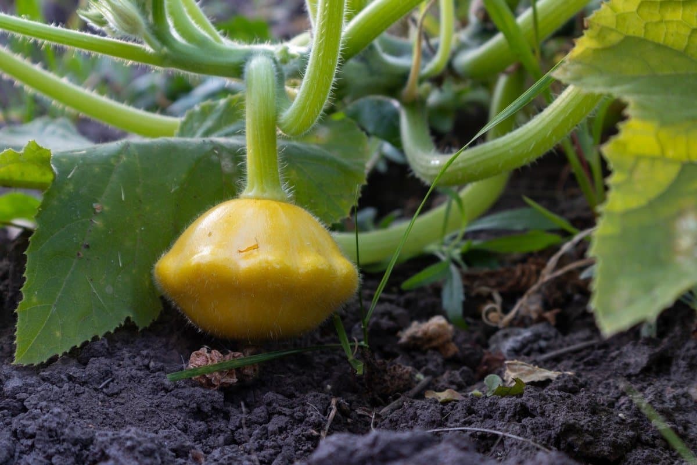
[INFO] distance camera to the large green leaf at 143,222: 56 cm
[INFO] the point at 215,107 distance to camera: 63 cm
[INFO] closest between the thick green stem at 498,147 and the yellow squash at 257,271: the yellow squash
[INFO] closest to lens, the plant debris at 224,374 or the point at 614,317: the point at 614,317
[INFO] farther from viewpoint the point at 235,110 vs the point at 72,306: the point at 235,110
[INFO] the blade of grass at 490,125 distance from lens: 51 cm
